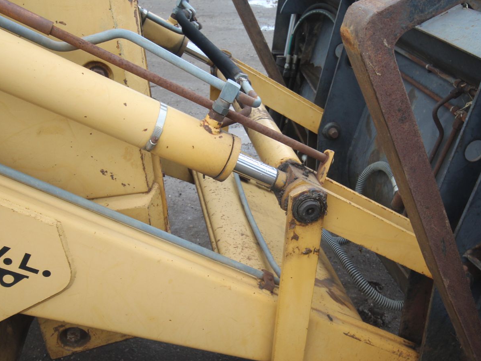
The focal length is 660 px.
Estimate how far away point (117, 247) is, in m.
1.58
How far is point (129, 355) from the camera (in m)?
2.58
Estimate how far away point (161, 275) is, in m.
1.64
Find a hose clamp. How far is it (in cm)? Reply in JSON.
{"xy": [157, 128], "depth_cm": 153.2}
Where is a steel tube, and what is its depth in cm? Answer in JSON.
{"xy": [257, 171], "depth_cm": 165.1}
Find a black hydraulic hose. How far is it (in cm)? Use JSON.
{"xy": [207, 47], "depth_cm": 232.2}
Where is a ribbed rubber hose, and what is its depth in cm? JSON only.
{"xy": [345, 258], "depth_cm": 267.9}
